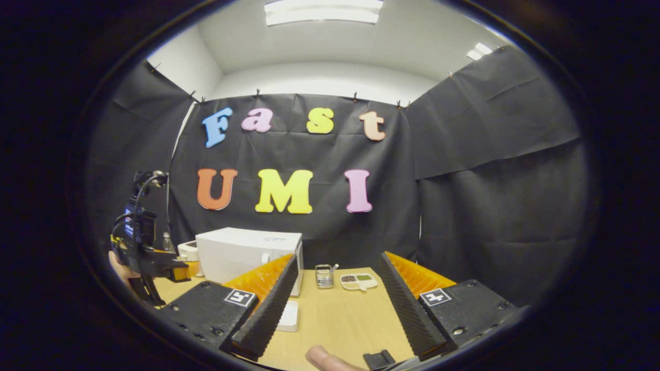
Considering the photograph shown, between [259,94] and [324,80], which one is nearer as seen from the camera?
[259,94]

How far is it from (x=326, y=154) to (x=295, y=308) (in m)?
0.99

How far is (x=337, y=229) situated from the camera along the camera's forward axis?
1.00 meters

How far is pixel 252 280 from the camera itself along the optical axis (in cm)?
9.1

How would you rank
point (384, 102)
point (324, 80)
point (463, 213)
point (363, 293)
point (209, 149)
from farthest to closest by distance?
point (324, 80) → point (384, 102) → point (209, 149) → point (463, 213) → point (363, 293)

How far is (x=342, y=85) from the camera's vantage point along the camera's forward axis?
147.9 centimetres

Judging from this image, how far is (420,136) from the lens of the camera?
3.489 feet

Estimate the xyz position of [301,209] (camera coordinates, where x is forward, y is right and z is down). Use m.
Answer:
(1.006, -0.172, 0.166)

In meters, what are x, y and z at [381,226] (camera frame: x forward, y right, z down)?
(1.027, 0.333, 0.300)

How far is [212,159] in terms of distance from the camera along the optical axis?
0.92 meters

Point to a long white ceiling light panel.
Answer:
(324, 10)

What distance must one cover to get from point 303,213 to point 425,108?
1234mm

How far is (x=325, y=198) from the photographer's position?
1.04 m

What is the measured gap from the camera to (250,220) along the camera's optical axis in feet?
3.09

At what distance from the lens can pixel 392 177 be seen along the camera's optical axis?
110.3 cm

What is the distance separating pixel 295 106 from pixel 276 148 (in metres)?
0.42

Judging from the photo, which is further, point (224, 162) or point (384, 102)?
point (384, 102)

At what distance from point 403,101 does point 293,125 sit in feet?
3.41
